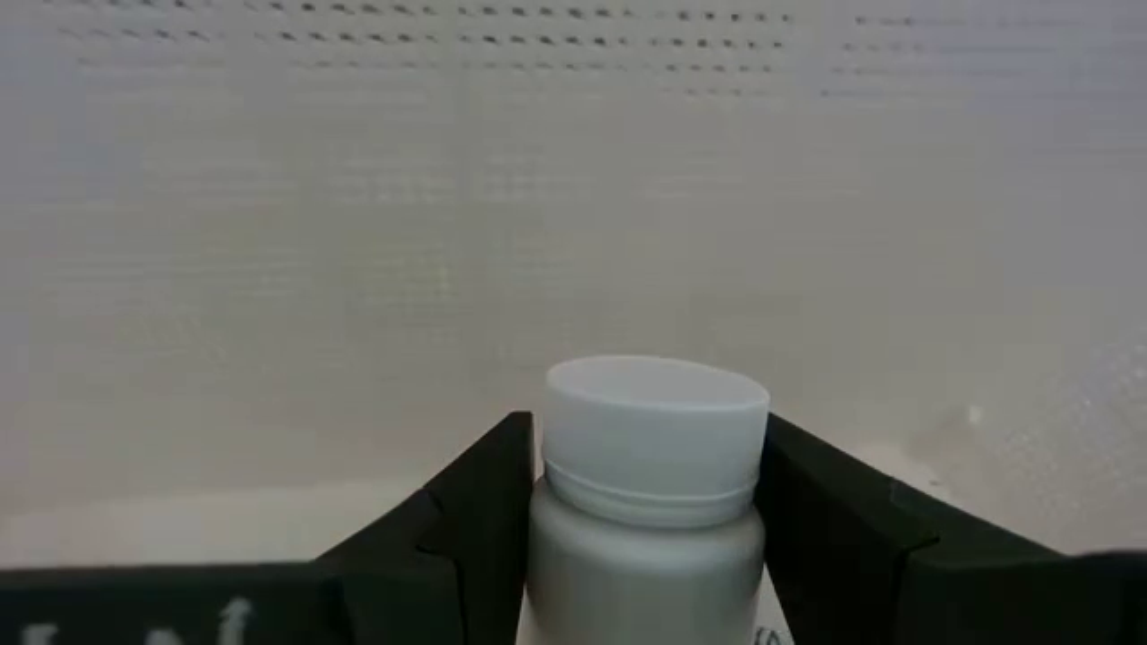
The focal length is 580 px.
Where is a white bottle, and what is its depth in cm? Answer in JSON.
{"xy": [647, 529], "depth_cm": 7.5}
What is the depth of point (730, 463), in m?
0.077
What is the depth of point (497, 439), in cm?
9.2
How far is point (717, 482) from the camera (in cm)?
7.6
